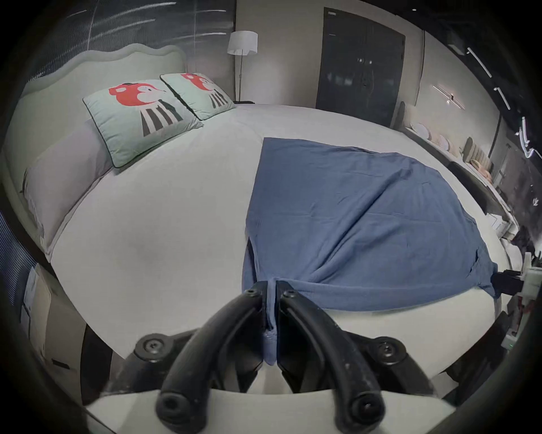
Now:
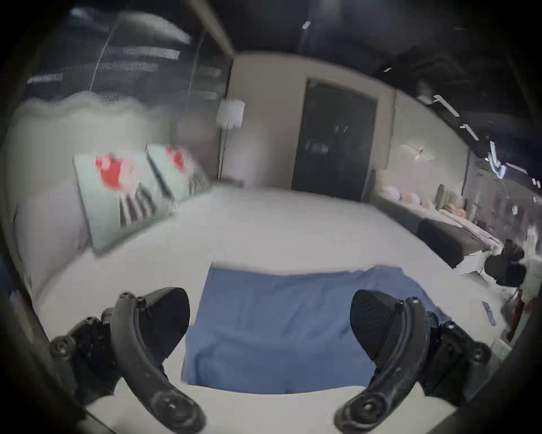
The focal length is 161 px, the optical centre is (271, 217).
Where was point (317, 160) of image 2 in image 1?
[341, 89]
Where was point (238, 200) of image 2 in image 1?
[265, 113]
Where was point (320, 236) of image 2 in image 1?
[359, 140]
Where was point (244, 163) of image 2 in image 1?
[262, 92]
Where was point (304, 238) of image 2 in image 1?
[344, 138]
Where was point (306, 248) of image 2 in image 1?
[349, 145]
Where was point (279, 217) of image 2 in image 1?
[313, 123]
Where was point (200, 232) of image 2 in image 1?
[233, 132]
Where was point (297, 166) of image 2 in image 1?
[321, 94]
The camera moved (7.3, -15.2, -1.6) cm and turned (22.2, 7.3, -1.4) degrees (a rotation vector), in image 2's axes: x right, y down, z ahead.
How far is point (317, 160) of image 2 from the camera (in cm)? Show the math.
Same point in image 1: (341, 89)
Lens distortion: too large to triangulate
Depth by eye ≈ 269.8 cm
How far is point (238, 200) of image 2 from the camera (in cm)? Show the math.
Same point in image 1: (265, 113)
Lens distortion: too large to triangulate
Depth by eye ≈ 100.3 cm
